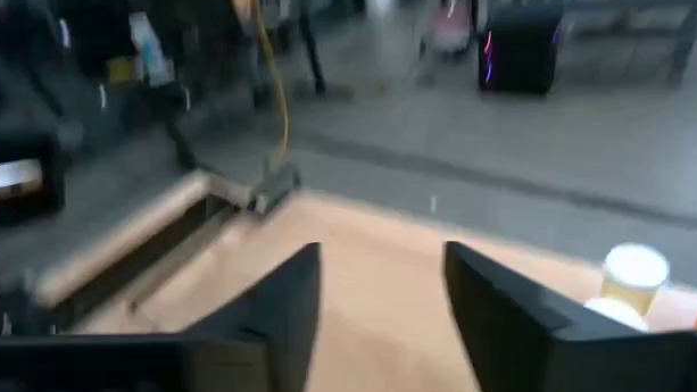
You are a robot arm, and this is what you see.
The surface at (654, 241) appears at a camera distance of 144 centimetres.
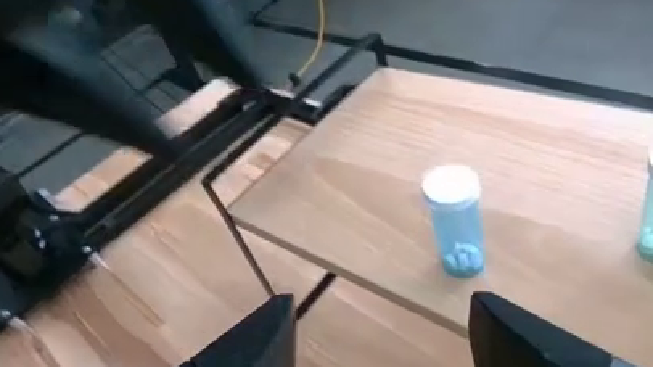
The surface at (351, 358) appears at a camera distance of 43 centimetres.
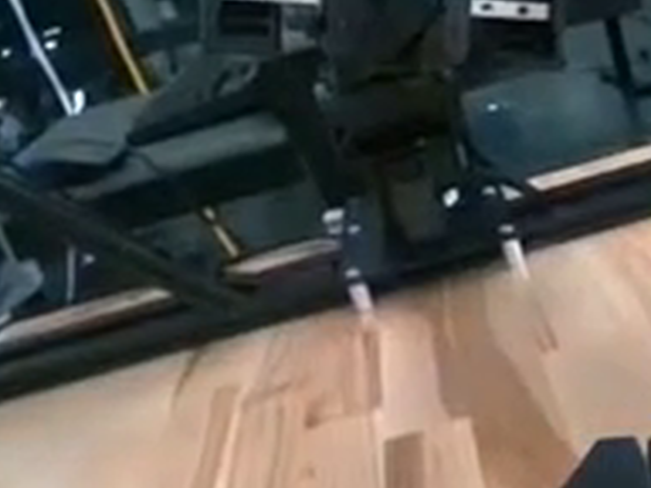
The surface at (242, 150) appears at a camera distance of 113 centimetres.
